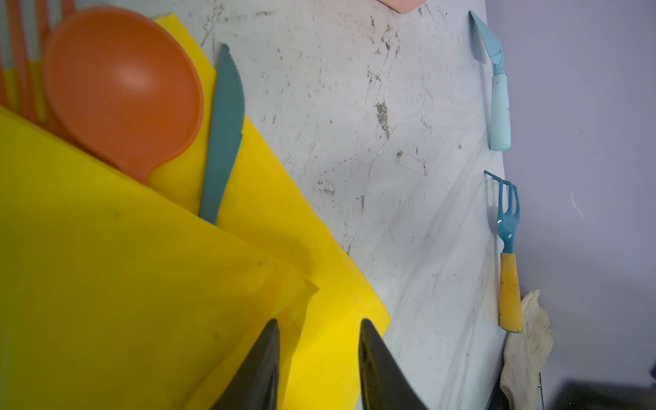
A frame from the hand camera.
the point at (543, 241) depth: 43.4 cm
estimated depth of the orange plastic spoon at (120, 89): 7.7 cm
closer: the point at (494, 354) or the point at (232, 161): The point at (232, 161)
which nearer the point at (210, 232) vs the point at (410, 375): The point at (210, 232)
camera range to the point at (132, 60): 7.8 cm
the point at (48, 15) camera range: 7.3 cm
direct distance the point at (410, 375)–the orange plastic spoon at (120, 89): 24.3 cm
